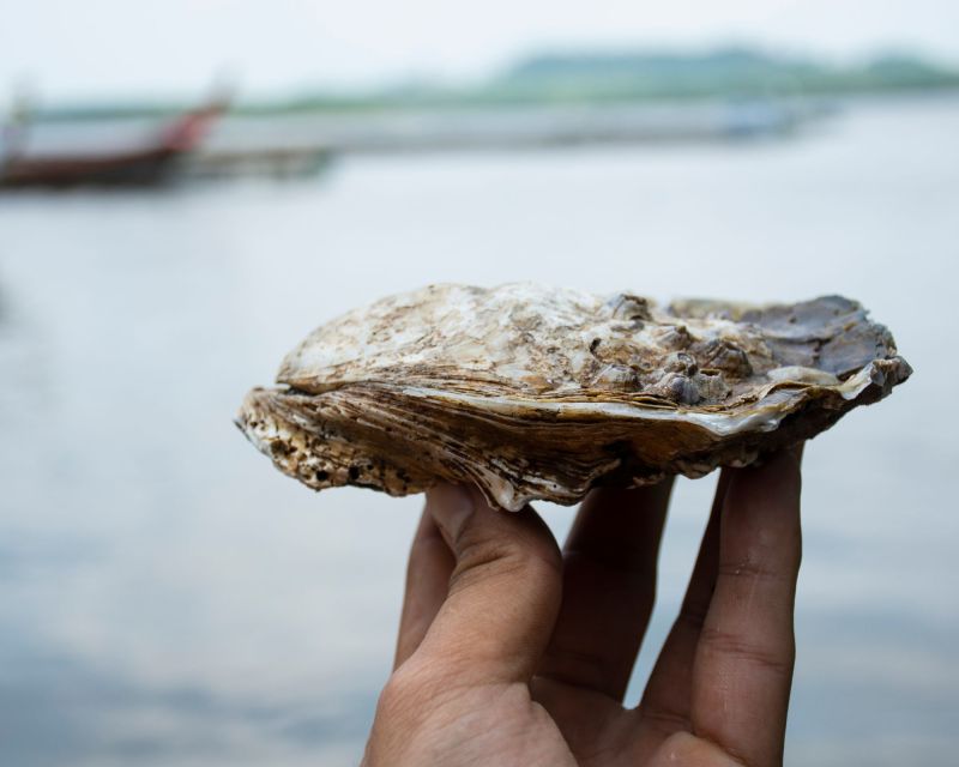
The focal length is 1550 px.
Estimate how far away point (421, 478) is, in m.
0.33
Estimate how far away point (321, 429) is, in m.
0.33
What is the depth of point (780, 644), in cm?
31.0
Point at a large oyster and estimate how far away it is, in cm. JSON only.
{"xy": [559, 390], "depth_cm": 30.8}
